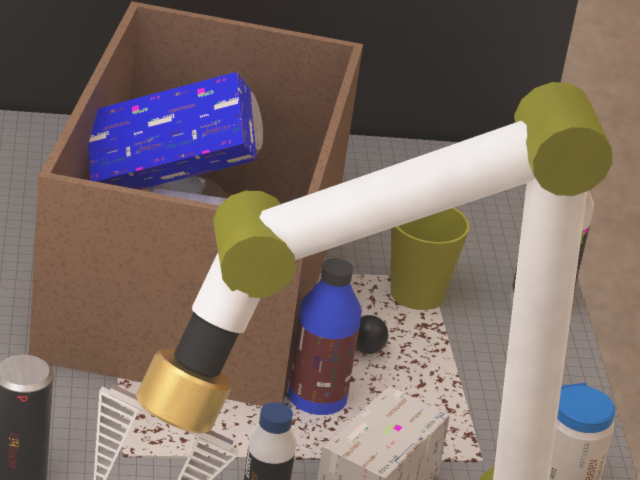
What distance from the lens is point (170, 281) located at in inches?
77.94

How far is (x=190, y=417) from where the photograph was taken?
166.4 centimetres

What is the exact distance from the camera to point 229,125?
206.4 cm

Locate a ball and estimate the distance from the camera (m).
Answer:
(372, 334), 2.112 m

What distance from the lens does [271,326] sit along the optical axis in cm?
199.0

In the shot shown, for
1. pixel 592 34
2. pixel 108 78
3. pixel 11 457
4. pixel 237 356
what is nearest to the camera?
pixel 11 457

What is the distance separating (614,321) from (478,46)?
4.958 feet

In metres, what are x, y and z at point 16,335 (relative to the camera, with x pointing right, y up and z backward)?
(-0.311, -0.098, -2.095)

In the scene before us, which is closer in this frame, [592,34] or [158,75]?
[158,75]

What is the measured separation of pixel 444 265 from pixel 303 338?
23.9cm

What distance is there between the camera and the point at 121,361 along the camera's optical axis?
6.699 ft

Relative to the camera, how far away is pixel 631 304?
12.896ft

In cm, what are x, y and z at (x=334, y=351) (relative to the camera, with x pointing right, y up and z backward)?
(1.4, -10.9, -200.0)

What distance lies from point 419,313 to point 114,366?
0.357 m

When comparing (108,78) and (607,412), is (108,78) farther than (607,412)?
Yes

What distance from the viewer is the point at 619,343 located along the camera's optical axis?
150.33 inches

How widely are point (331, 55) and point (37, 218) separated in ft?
1.430

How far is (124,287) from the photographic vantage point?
199.2 centimetres
